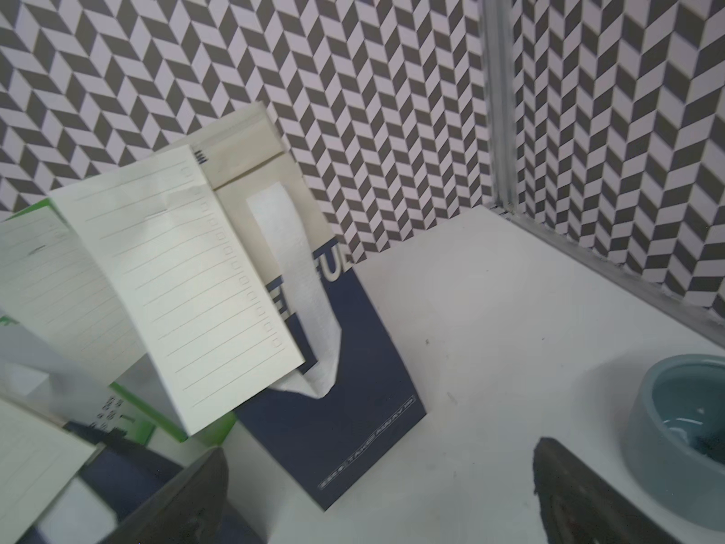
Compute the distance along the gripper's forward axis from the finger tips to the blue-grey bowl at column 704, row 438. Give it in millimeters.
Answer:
82 mm
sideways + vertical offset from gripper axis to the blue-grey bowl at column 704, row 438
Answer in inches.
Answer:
right 9.3 in / down 3.7 in
